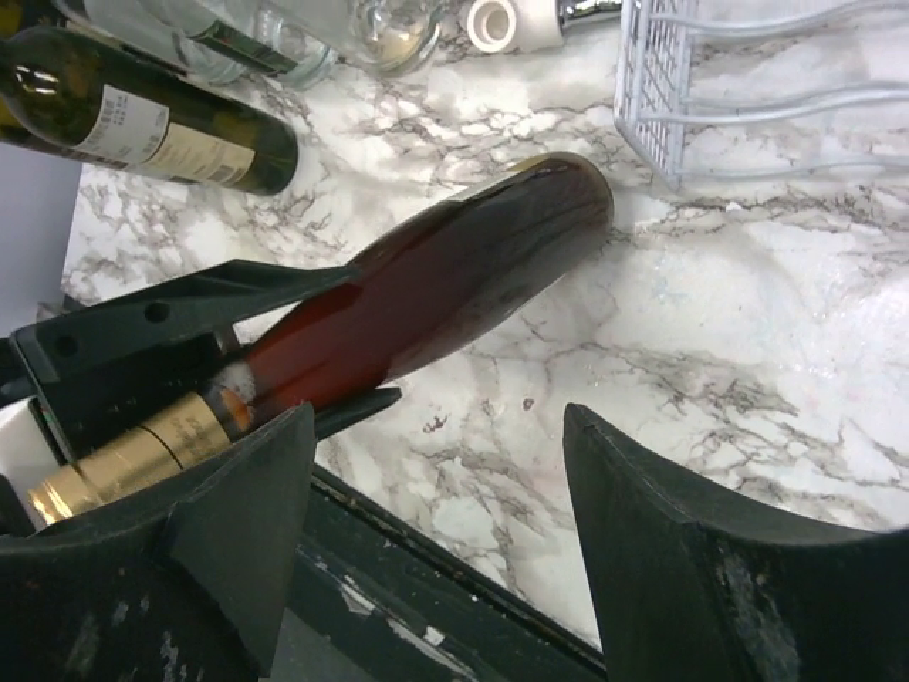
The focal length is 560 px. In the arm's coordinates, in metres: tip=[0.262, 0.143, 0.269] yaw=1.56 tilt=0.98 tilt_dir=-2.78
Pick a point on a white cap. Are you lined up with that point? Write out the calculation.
White cap: pixel (500, 24)
Spot straight below the gripper: (636, 377)
Offset right in the picture ≈ -0.071 m
Offset up in the picture ≈ 0.234 m
Picture right, in the arm's axes = (cos(yaw), sin(yaw)) = (cos(1.56), sin(1.56)) = (0.011, 1.000)
Picture up, in the arm's axes = (-sin(yaw), cos(yaw)) = (-1.000, 0.011)
Move = offset right × picture right + offset up × picture up = -0.071 × (0.011, 1.000) + 0.234 × (-1.000, 0.011) = (-0.235, -0.068) m
Goal = tip + move = (0.262, 0.143) + (-0.235, -0.068) = (0.027, 0.075) m
Distance to move = √((-0.235)² + (-0.068)²) = 0.245 m
Lined up (within 0.02 m)? 0.245 ≥ 0.02, so no
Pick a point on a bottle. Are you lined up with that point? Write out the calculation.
Bottle: pixel (90, 98)
Spot straight below the gripper: (636, 377)
Offset right in the picture ≈ -0.295 m
Offset up in the picture ≈ 0.186 m
Picture right, in the arm's axes = (cos(yaw), sin(yaw)) = (cos(1.56), sin(1.56)) = (0.011, 1.000)
Picture up, in the arm's axes = (-sin(yaw), cos(yaw)) = (-1.000, 0.011)
Move = offset right × picture right + offset up × picture up = -0.295 × (0.011, 1.000) + 0.186 × (-1.000, 0.011) = (-0.189, -0.293) m
Goal = tip + move = (0.262, 0.143) + (-0.189, -0.293) = (0.073, -0.150) m
Distance to move = √((-0.189)² + (-0.293)²) = 0.349 m
Lined up (within 0.02 m)? 0.349 ≥ 0.02, so no
